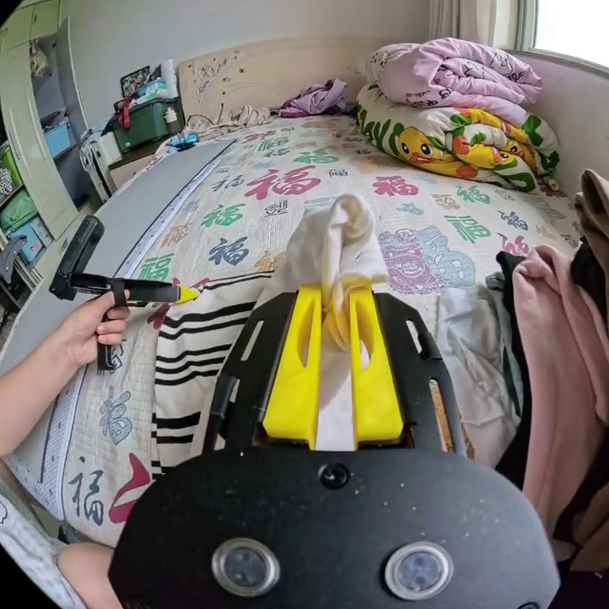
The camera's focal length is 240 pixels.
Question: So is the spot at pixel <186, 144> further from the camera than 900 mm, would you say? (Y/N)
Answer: Y

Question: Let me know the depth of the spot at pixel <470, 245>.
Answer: approx. 510 mm

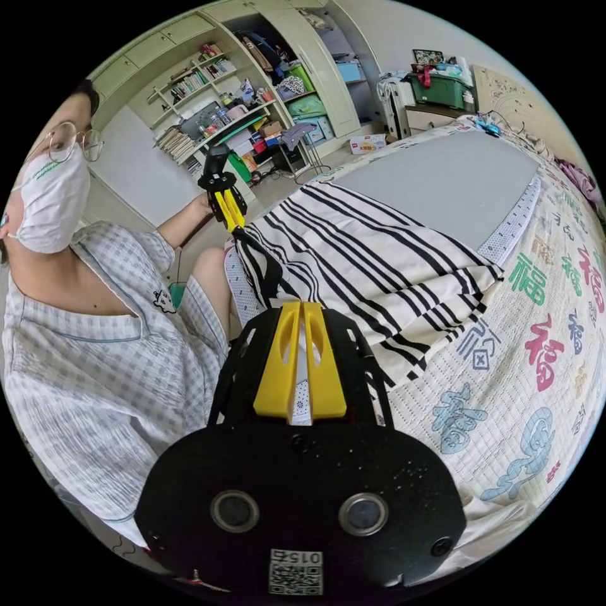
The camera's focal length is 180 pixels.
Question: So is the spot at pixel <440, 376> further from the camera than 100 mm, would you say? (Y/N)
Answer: Y

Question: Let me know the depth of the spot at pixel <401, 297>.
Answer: approx. 311 mm

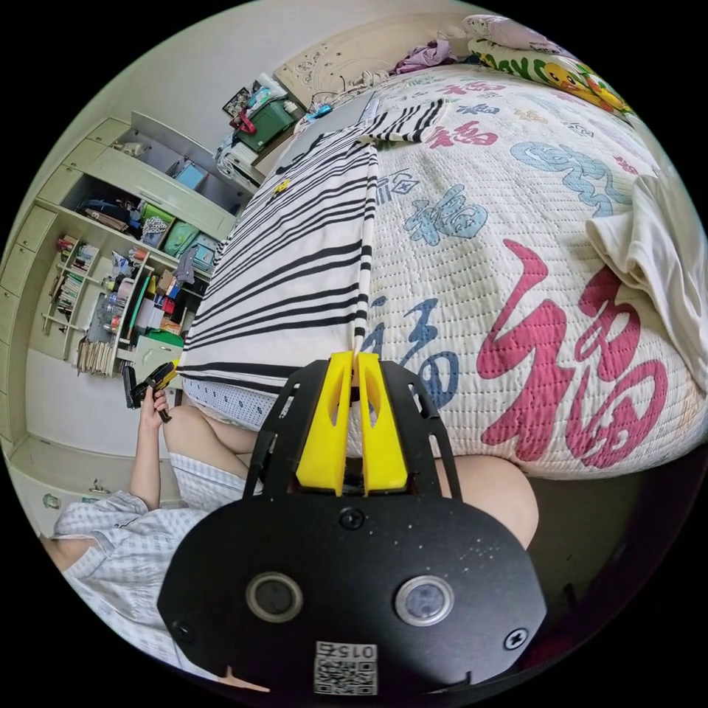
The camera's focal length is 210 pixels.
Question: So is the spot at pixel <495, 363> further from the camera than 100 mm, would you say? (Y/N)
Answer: Y

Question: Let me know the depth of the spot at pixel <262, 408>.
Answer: approx. 317 mm

